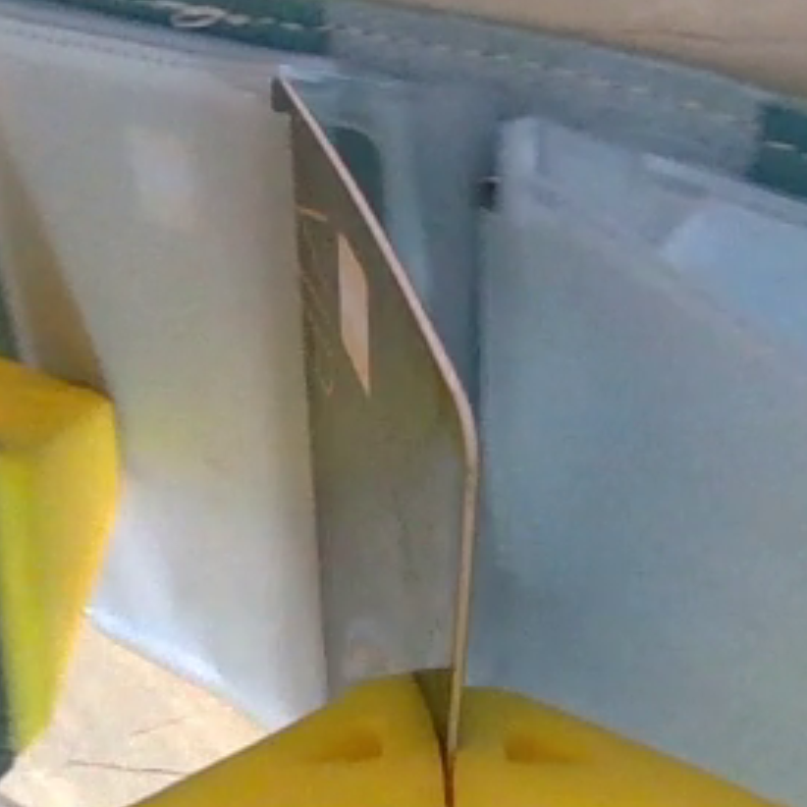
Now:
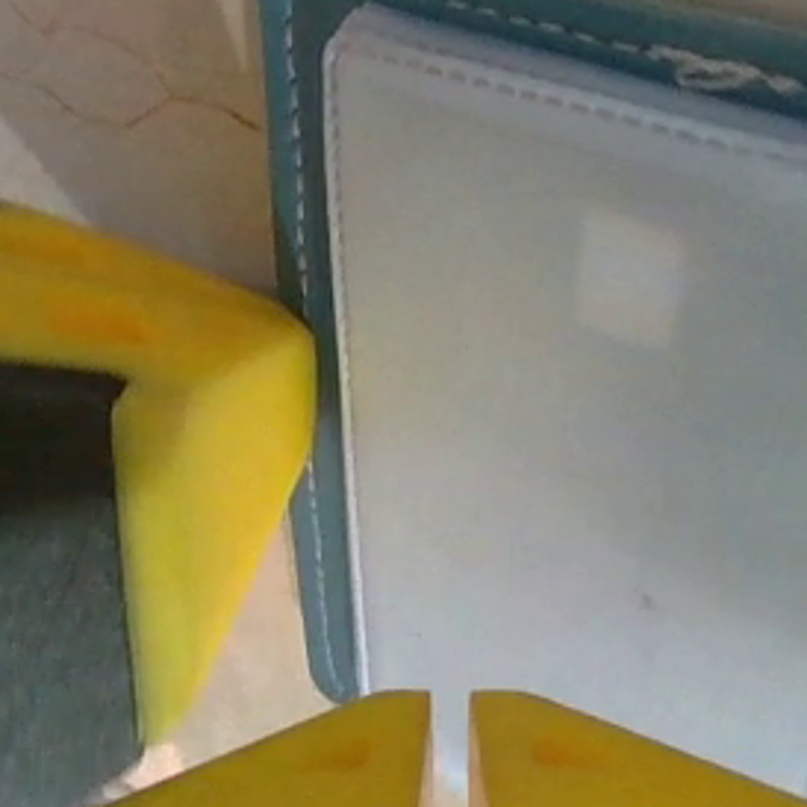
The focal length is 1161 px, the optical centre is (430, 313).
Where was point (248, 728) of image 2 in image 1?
[70, 710]
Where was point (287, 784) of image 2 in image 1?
on the gripper
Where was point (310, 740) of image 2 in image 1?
on the gripper
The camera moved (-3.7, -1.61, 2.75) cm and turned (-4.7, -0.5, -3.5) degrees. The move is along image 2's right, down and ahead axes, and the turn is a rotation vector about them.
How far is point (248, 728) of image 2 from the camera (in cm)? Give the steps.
In image 1: (70, 710)
Lens distortion: small
Without the rotation = (70, 710) rotated by (4.7, 0.5, 3.5) degrees = (69, 584)
Shift in x = 69 − 248 = -179 px
Pixels from centre = 69 − 430 = -361 px
Depth = (focal length × move right − pixels from centre × move ahead) / shift = (1161 × (-3.7) − (-361) × 2.75) / (-179) = (-4295.7 − (-992.75)) / (-179) = -3302.95 / (-179) = 18.5 cm
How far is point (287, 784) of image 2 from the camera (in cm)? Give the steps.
In image 1: it moves with the camera, so can't triangulate
Depth ≈ 7.3 cm
